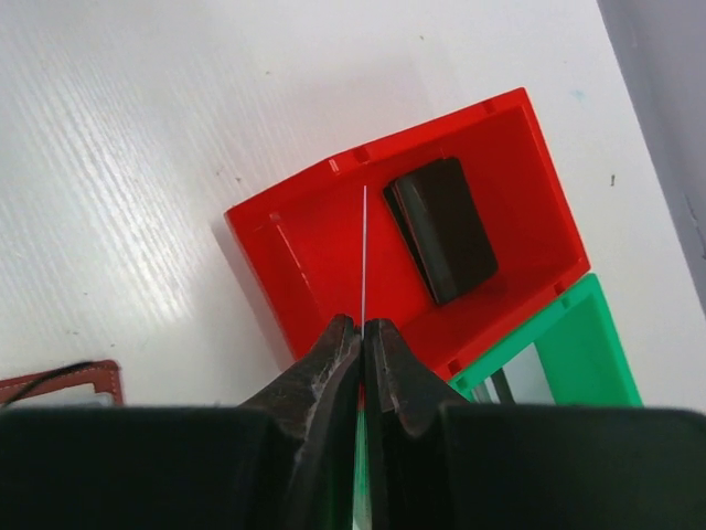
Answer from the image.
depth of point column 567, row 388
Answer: 32.6 centimeters.
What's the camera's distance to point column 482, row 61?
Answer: 36.6 centimeters.
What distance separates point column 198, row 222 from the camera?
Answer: 26.0 centimeters.
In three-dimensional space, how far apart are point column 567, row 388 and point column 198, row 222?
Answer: 26.6 centimeters.
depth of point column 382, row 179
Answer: 30.7 centimeters.
